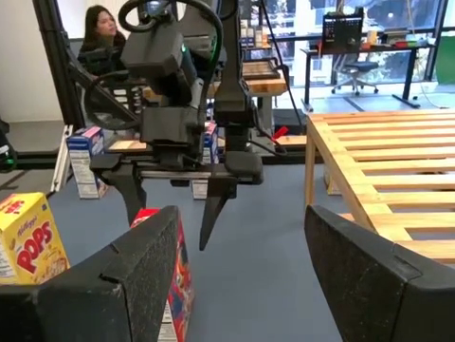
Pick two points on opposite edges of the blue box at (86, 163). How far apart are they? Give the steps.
Physical span ≈ 12.8 cm
Endpoints: (84, 128), (88, 198)
Span in pixels = sqrt((88 - 84)^2 + (198 - 128)^2) = 70 px
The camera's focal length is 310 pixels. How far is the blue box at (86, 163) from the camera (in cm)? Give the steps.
Depth = focal length * physical span / span in pixels = 310 * 12.8 / 70 = 56.7 cm
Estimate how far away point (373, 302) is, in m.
0.07
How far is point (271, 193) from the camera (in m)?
0.55
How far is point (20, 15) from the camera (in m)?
3.09
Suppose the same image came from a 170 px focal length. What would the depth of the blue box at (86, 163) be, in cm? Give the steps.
Depth = focal length * physical span / span in pixels = 170 * 12.8 / 70 = 31.1 cm
